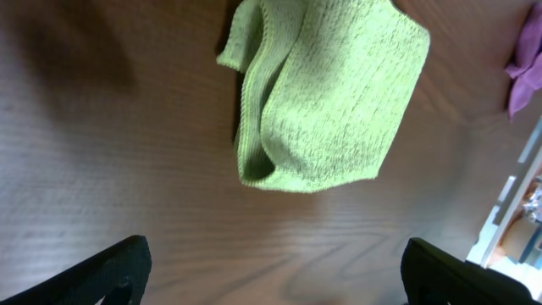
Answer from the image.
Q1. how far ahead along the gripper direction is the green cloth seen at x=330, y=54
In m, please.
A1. 0.094 m

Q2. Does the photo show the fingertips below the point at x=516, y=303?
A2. no

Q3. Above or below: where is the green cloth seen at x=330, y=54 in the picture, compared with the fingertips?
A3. above

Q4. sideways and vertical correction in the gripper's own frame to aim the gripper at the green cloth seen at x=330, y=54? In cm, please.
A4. 3.3 cm right; 5.4 cm up

